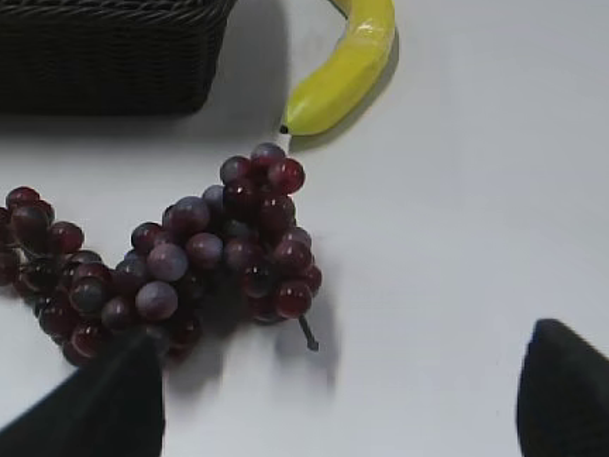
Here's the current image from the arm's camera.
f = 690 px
Q: the camera and the point at (578, 248) less than 20 inches apart? Return a boolean.
A: True
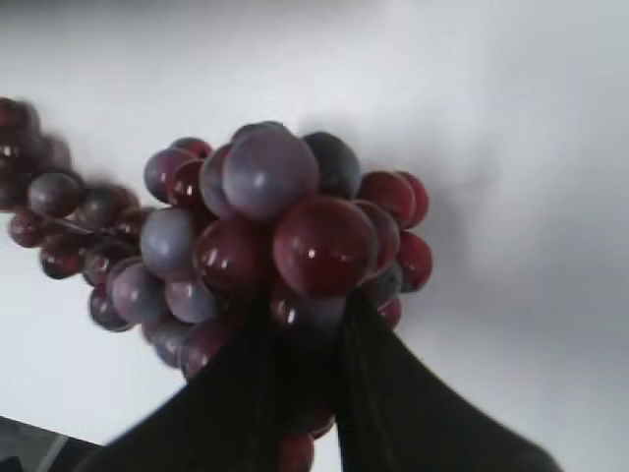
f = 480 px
Q: the camera and the point at (246, 197) less than 6 inches apart? Return a boolean.
A: True
